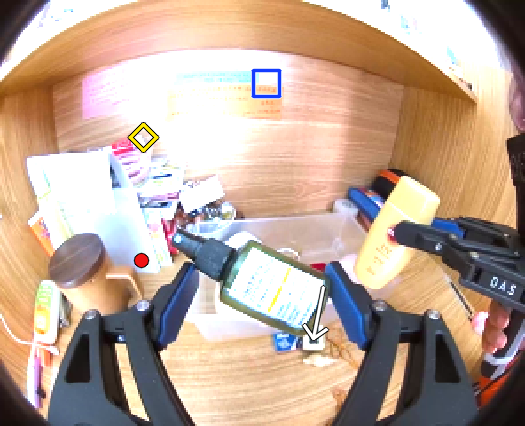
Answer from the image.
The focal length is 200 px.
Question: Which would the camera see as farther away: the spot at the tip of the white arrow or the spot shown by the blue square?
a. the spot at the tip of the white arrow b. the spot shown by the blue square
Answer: b.

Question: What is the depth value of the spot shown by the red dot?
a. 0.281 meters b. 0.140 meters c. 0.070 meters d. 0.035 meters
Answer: a.

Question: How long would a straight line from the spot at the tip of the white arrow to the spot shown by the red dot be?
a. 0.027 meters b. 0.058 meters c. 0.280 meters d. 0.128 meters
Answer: c.

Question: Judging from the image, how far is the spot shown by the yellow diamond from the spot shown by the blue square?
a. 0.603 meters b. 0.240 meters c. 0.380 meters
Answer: b.

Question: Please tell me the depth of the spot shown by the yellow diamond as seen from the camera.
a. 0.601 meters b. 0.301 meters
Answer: b.

